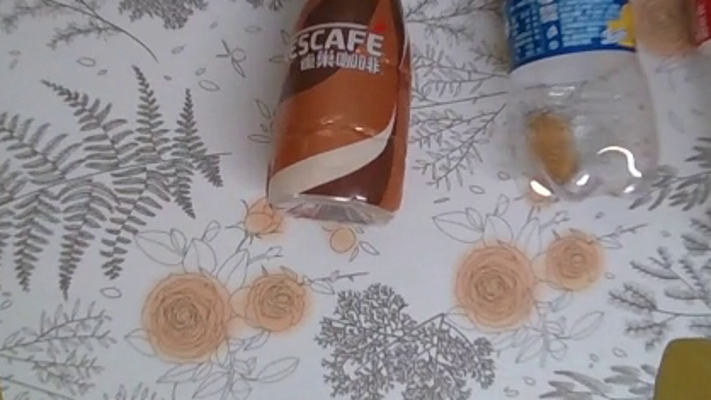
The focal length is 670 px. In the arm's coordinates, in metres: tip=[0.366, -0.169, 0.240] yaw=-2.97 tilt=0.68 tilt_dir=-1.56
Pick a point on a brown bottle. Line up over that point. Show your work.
Brown bottle: at (342, 70)
Going straight down, the gripper lands at: (265, 306)
Offset right in the picture ≈ 0.029 m
Offset up in the picture ≈ 0.095 m
Picture right, in the arm's axes = (cos(yaw), sin(yaw)) = (cos(-2.97), sin(-2.97)) = (-0.985, -0.171)
Picture up, in the arm's axes = (-sin(yaw), cos(yaw)) = (0.171, -0.985)
Move = offset right × picture right + offset up × picture up = 0.029 × (-0.985, -0.171) + 0.095 × (0.171, -0.985) = (-0.012, -0.099) m
New position = tip + move = (0.366, -0.169) + (-0.012, -0.099) = (0.354, -0.268) m
Length of the move = √((-0.012)² + (-0.099)²) = 0.100 m
Lined up already (within 0.02 m)? 0.100 ≥ 0.02, so no
